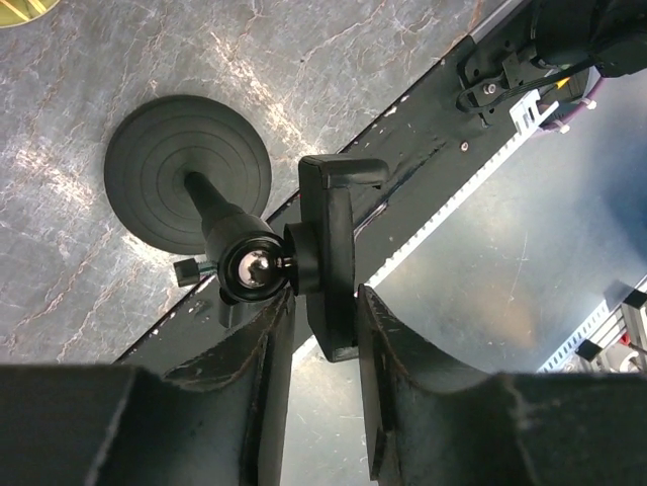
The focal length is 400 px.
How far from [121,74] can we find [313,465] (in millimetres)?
423

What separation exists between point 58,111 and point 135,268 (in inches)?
4.49

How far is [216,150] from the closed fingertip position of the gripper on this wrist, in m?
0.165

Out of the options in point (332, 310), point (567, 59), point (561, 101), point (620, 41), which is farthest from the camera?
point (561, 101)

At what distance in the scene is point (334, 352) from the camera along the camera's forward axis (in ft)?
0.469

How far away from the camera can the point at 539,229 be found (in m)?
0.469

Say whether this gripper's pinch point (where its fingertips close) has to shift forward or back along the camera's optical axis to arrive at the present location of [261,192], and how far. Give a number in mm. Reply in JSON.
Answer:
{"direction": "forward", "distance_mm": 148}

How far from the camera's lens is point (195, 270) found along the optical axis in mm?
160

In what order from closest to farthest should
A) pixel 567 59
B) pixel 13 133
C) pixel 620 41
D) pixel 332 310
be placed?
pixel 332 310, pixel 13 133, pixel 620 41, pixel 567 59

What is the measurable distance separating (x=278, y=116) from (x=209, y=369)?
0.253m

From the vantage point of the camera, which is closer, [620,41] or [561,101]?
[620,41]

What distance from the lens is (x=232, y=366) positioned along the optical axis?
77mm

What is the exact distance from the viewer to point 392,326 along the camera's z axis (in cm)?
10.1

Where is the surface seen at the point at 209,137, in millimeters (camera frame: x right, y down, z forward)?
(-80, -72, 266)

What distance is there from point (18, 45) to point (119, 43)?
2.02 inches

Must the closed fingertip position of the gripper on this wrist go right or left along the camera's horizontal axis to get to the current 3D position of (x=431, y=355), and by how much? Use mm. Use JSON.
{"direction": "right", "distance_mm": 23}

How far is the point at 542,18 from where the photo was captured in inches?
13.21

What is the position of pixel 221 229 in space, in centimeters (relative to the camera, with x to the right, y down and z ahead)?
(-4.4, -0.6, 16.2)

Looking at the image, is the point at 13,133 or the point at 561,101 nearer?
the point at 13,133

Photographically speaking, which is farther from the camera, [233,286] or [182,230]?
[182,230]

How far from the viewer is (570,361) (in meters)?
0.617

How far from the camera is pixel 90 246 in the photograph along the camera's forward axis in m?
0.273

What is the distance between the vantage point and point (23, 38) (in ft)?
0.726

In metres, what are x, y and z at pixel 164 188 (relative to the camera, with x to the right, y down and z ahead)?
(-0.110, -0.037, 0.264)

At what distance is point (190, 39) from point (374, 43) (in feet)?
0.453

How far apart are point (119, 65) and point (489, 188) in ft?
1.135

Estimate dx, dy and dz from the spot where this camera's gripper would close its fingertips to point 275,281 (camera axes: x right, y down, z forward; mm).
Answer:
(-19, -4, 3)
